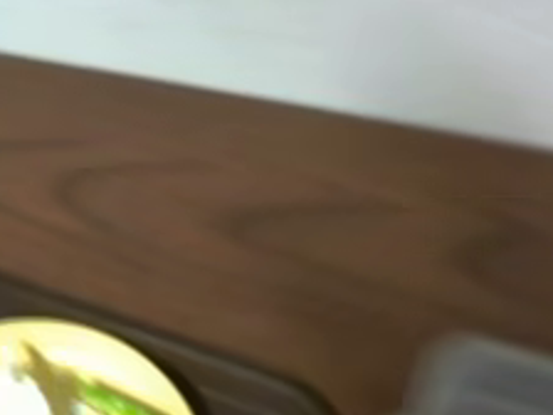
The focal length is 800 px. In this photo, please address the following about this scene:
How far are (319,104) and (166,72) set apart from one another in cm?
10.3

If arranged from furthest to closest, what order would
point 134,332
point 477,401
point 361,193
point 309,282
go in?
point 361,193 > point 309,282 > point 134,332 > point 477,401

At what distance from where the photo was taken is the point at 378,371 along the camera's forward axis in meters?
0.433

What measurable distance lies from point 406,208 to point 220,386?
15.9 centimetres

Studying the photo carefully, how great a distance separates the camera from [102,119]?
531 millimetres

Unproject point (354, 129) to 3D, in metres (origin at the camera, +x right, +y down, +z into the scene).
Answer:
(0.045, -0.048, 0.537)

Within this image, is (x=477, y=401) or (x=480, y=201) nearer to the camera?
(x=477, y=401)

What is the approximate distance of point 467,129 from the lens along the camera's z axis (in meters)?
0.535

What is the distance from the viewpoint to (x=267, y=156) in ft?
1.702

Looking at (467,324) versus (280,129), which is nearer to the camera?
(467,324)

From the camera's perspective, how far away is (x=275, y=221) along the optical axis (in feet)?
1.604

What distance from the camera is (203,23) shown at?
1.677ft

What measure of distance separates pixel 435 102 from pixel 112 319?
236 mm

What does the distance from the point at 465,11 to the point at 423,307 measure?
0.521 feet

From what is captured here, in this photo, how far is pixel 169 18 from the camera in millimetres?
515

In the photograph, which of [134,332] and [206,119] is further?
[206,119]

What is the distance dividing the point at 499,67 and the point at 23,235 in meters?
0.286

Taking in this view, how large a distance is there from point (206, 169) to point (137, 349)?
134mm

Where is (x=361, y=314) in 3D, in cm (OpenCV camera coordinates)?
(4.4, 5.9, 45.3)

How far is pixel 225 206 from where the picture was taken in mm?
493

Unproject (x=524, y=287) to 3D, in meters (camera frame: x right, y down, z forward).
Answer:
(0.129, 0.045, 0.472)

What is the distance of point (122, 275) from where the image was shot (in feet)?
1.501

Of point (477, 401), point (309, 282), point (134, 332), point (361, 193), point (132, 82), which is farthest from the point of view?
point (132, 82)
